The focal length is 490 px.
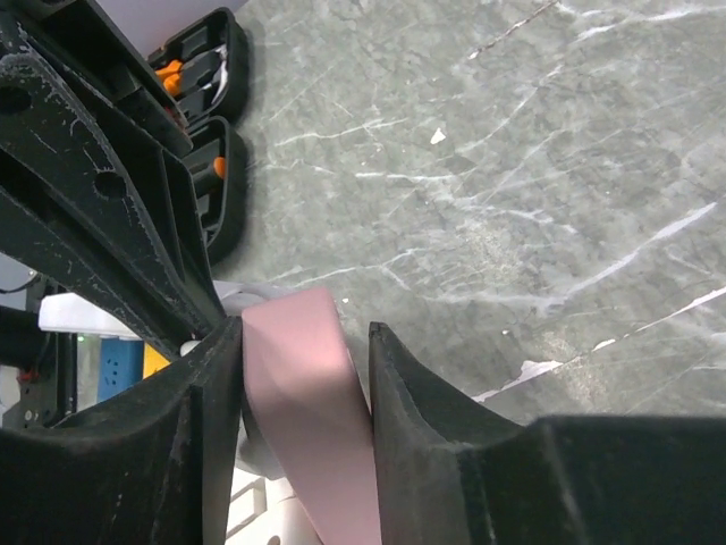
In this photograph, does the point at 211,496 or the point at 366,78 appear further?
the point at 366,78

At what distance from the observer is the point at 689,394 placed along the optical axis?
0.244 meters

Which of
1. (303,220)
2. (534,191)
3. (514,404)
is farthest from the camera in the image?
(303,220)

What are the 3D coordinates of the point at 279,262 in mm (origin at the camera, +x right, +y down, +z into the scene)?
(-69, -8, 402)

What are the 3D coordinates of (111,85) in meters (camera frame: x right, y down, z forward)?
(-0.078, -0.058, 0.147)

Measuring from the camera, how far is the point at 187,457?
75mm

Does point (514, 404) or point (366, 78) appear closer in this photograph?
point (514, 404)

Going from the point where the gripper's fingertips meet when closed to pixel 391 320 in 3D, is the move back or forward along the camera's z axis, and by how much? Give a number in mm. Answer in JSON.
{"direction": "forward", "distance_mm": 186}

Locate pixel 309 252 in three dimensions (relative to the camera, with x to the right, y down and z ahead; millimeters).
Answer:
(-43, -16, 390)

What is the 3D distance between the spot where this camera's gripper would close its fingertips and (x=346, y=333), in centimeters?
20.2

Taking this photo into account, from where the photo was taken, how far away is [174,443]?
7.0cm

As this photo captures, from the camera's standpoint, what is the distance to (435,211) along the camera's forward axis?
0.345 metres

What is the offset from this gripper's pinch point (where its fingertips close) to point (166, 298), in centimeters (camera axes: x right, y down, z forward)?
(-4.7, -1.0, 0.6)

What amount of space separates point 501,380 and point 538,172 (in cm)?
13.2

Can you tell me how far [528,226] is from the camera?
0.309m

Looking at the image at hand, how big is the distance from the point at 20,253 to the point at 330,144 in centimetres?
30.9

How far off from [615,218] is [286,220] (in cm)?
24.3

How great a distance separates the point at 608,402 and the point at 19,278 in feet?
2.183

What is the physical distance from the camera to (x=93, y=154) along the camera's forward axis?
12.0 centimetres

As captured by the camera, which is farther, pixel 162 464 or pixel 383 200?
pixel 383 200

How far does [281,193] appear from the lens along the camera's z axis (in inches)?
16.78

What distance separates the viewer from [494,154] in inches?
13.22

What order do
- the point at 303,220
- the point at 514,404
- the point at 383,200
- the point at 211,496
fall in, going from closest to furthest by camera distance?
the point at 211,496, the point at 514,404, the point at 383,200, the point at 303,220

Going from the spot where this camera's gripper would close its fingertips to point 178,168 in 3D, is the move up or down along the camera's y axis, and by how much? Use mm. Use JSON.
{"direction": "up", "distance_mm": 58}

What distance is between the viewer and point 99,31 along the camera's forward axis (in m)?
0.136

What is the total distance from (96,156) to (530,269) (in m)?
0.246

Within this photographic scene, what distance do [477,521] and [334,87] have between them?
1.418 feet
